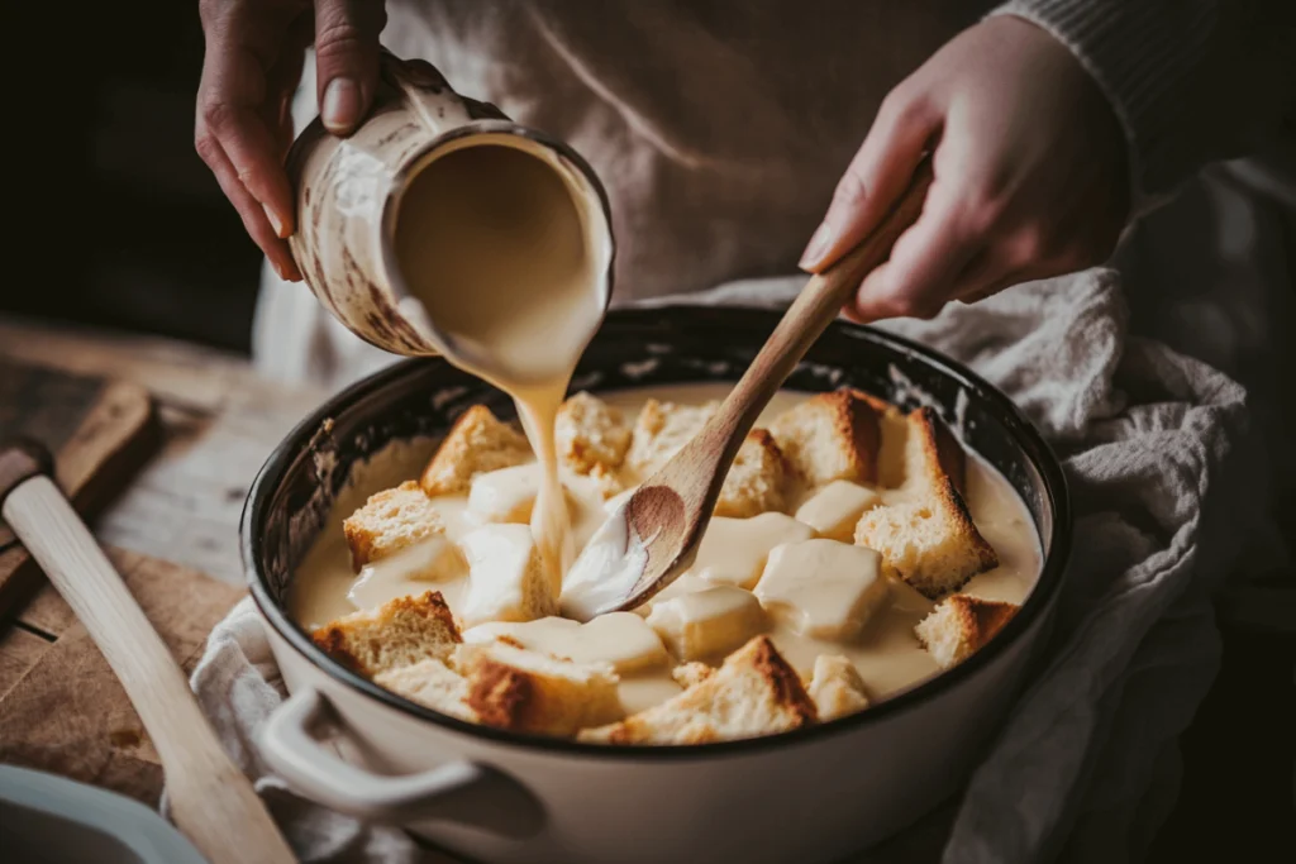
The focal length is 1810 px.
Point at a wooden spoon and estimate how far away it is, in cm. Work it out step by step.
Position in the image: (709, 454)
Opposite edges: (581, 617), (930, 167)
Size in the image = sqrt((930 - 581)^2 + (617 - 167)^2) = 569 px
Actual size ≈ 20.3 cm
Distance from the camera = focal length * actual size / size in the image = 1810 * 20.3 / 569 = 64.6 cm
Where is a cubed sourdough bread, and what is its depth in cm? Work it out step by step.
Position in the image: (720, 703)
Opposite edges: (581, 740), (799, 681)
Size in the image = sqrt((799 - 581)^2 + (740 - 681)^2) = 226 px
Actual size ≈ 6.9 cm
Distance from the camera = focal length * actual size / size in the image = 1810 * 6.9 / 226 = 55.3 cm
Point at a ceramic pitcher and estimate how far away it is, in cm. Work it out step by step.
Position in the image: (376, 190)
Opposite edges: (317, 295), (472, 99)
Size in the image = sqrt((472 - 317)^2 + (295 - 99)^2) = 250 px
Actual size ≈ 7.8 cm
Distance from the camera = focal length * actual size / size in the image = 1810 * 7.8 / 250 = 56.5 cm
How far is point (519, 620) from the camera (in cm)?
62.0
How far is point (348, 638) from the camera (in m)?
0.591
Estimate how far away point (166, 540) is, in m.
0.765
